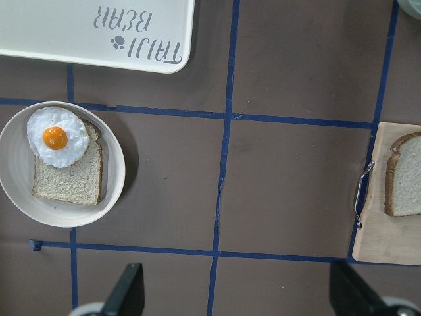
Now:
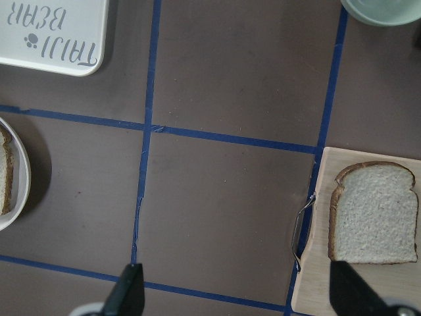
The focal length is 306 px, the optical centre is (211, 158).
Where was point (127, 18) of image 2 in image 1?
[208, 19]
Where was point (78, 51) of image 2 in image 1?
[164, 50]
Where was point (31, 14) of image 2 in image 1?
[118, 18]
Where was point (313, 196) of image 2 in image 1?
[372, 164]
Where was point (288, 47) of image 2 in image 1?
[349, 40]
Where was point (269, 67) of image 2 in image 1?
[333, 58]
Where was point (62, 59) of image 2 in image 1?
[149, 58]
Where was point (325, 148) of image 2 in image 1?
[380, 123]
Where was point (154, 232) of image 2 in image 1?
[235, 207]
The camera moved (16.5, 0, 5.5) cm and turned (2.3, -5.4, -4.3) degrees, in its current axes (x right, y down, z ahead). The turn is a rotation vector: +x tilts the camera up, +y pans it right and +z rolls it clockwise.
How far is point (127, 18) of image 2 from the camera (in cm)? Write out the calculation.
Same point in image 1: (208, 19)
Lens distortion: small
Corrected for the turn = (208, 19) rotated by (-2.3, 5.4, 4.3) degrees = (247, 34)
Parallax in x = 247 - 127 = 120 px
Pixels from centre = 247 - 211 = 36 px
Depth = (focal length · move right - pixels from centre · move ahead) / parallax = (306 · 16.5 - 36 · 5.5) / 120 = (5049 - 198) / 120 = 4851 / 120 = 40.4 cm
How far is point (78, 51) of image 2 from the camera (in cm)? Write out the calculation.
Same point in image 1: (164, 50)
Lens distortion: small
Corrected for the turn = (164, 50) rotated by (-2.3, 5.4, 4.3) degrees = (201, 62)
Parallax in x = 201 - 78 = 123 px
Pixels from centre = 201 - 211 = -10 px
Depth = (focal length · move right - pixels from centre · move ahead) / parallax = (306 · 16.5 - (-10) · 5.5) / 123 = (5049 - (-55)) / 123 = 5104 / 123 = 41.5 cm
